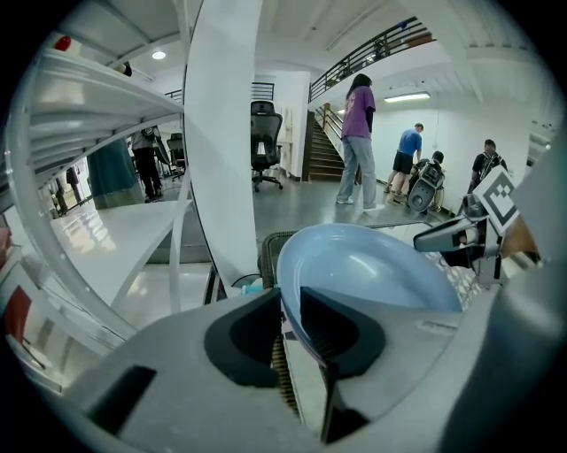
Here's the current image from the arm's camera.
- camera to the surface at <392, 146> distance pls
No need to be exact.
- 253 cm
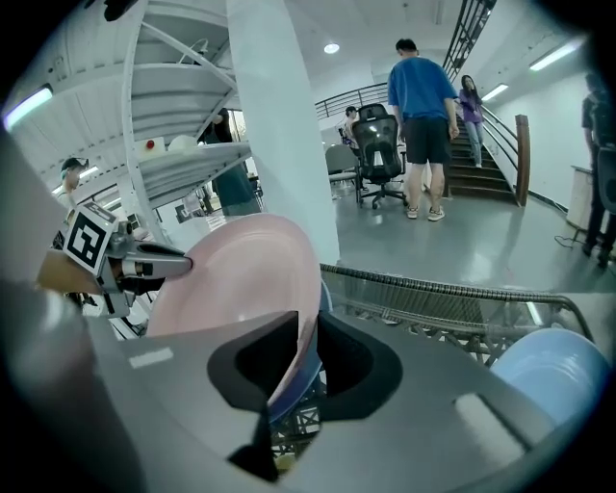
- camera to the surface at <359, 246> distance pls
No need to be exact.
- 99 cm
